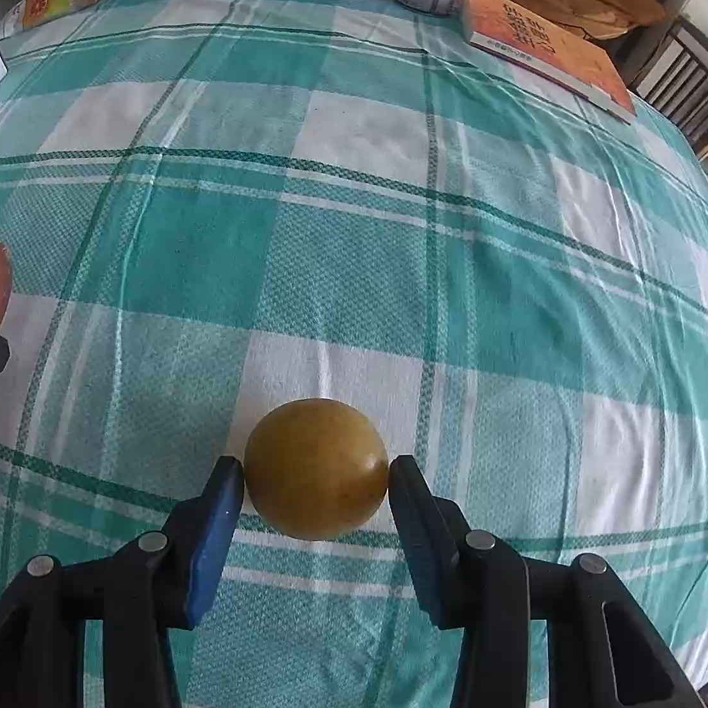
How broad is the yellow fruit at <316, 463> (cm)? 4.2cm.
